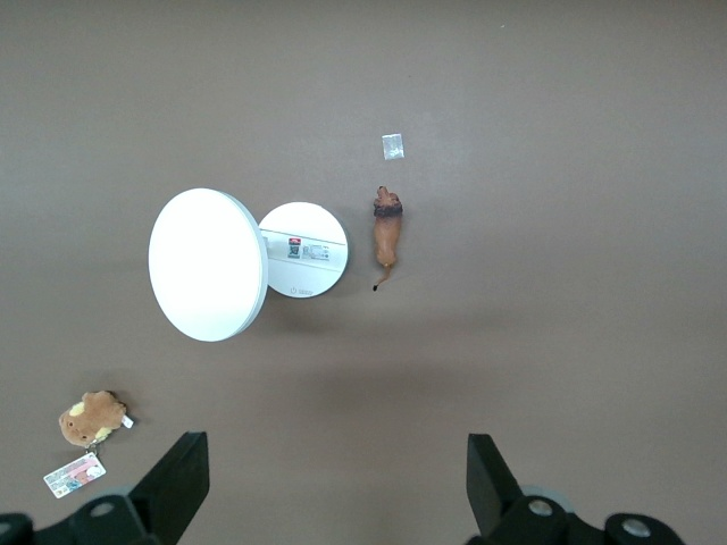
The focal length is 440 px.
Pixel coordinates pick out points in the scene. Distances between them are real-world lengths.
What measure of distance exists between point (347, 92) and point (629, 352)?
1.614 feet

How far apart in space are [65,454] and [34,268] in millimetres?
265

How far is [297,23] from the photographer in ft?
1.754

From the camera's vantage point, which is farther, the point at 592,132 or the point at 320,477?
the point at 320,477

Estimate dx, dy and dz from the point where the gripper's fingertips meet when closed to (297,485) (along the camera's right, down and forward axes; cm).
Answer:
(-8.7, 22.7, 44.5)

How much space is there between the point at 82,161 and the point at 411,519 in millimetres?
652

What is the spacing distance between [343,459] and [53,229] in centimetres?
49.5

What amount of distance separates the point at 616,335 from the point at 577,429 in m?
0.136

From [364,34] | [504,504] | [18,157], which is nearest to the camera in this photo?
[504,504]

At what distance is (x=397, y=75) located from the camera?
1.765ft

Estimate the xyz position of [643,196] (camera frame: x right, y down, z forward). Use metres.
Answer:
(0.345, -0.100, 0.545)

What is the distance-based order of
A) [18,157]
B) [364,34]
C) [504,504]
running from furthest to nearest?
[18,157] → [364,34] → [504,504]

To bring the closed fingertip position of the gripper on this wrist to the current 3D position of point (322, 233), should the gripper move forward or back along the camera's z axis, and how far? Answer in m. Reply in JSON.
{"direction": "forward", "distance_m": 0.371}

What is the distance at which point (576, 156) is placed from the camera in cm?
54.2

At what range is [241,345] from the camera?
58.8 cm

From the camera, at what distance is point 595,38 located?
20.61 inches

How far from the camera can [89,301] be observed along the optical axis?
58.8 cm

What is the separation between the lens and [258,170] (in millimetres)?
559

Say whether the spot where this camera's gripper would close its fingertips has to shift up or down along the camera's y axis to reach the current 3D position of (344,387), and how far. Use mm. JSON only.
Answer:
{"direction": "down", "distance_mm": 85}

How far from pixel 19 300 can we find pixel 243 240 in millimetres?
476

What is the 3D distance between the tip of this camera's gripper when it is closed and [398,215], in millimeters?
364

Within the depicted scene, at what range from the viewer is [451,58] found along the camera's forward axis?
0.533 m

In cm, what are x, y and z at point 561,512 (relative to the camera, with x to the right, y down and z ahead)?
(4.6, 5.5, 10.3)

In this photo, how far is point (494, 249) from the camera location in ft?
1.836

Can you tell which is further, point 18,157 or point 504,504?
point 18,157

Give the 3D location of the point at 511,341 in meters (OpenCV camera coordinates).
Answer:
(0.189, 0.083, 0.573)

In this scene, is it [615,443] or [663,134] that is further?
[615,443]
